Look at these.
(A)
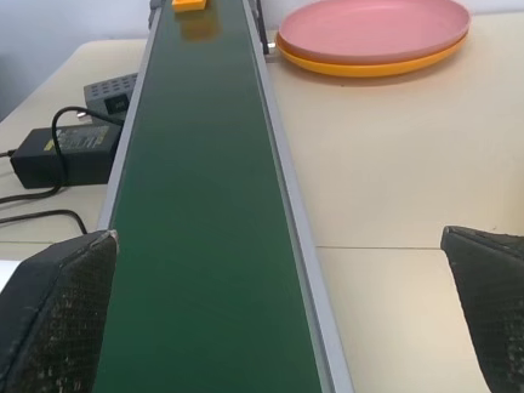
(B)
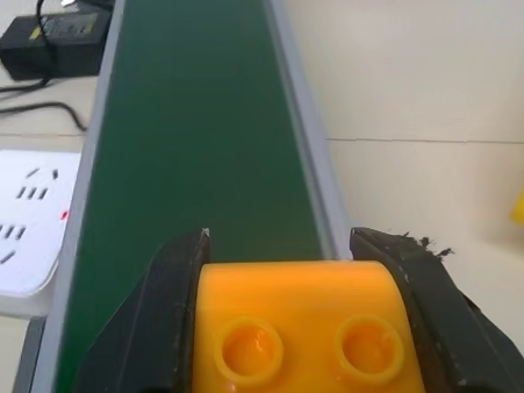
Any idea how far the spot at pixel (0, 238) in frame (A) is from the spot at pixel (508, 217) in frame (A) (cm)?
36.0 cm.
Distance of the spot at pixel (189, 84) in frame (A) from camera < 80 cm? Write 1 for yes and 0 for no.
1
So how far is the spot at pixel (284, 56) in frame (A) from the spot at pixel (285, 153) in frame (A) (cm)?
28.6 cm.
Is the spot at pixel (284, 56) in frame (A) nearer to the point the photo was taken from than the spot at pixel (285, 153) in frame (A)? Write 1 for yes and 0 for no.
0
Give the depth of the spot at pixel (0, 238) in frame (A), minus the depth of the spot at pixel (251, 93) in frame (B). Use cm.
15.1 cm.
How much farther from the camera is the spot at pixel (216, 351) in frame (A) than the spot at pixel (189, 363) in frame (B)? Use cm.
10.2 cm.
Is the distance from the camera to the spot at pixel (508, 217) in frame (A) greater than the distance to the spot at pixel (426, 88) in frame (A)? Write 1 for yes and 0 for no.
0
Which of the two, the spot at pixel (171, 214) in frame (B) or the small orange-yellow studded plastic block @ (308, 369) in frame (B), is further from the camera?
The spot at pixel (171, 214) in frame (B).
